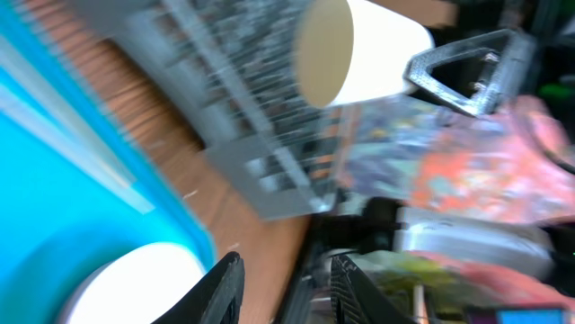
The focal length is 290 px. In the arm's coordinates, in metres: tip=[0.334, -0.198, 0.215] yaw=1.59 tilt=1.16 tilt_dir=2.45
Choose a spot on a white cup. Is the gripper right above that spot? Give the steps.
White cup: at (358, 40)
Spot straight below the gripper: (35, 257)
Offset right in the picture ≈ 0.058 m
Offset up in the picture ≈ 0.126 m
Picture right, in the arm's axes = (cos(yaw), sin(yaw)) = (cos(1.59), sin(1.59)) = (-0.019, 1.000)
Picture up, in the arm's axes = (-sin(yaw), cos(yaw)) = (-1.000, -0.019)
Move = offset right × picture right + offset up × picture up = 0.058 × (-0.019, 1.000) + 0.126 × (-1.000, -0.019) = (-0.127, 0.056) m
New position = tip + move = (0.334, -0.198) + (-0.127, 0.056) = (0.207, -0.142) m
Distance to move = √((-0.127)² + 0.056²) = 0.139 m
Lined up (within 0.02 m)? 0.139 ≥ 0.02, so no
